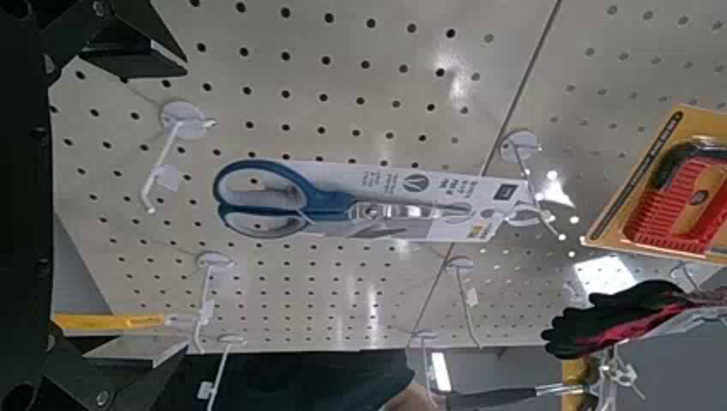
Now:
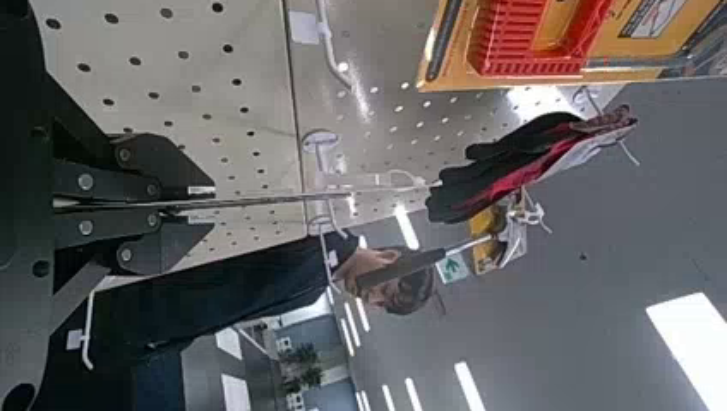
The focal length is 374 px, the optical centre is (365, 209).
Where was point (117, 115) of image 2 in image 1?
hidden
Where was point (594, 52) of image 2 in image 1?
[715, 241]
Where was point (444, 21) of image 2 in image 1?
[614, 205]
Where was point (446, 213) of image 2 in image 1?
[566, 346]
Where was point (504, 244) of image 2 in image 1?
[595, 399]
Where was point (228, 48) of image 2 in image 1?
hidden
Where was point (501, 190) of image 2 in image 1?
[610, 339]
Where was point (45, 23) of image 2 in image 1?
[348, 161]
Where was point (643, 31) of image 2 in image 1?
out of view
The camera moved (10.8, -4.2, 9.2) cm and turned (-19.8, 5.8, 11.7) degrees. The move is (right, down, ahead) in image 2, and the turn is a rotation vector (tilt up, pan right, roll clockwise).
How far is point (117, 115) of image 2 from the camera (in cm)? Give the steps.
Match in image 1: hidden, so can't triangulate
Depth by eye ≈ 26.5 cm
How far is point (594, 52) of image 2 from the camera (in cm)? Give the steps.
Match in image 1: (715, 241)
Lens distortion: small
Without the rotation = (715, 241) rotated by (19.8, -5.8, -11.7) degrees = (655, 45)
Parallax in x = 655 - 594 = 61 px
Pixels from centre = 655 - 365 = 290 px
Depth = (focal length · move right - pixels from centre · move ahead) / parallax = (374 · 10.8 - 290 · 9.2) / 61 = (4039.2 - 2668) / 61 = 1371.2 / 61 = 22.5 cm
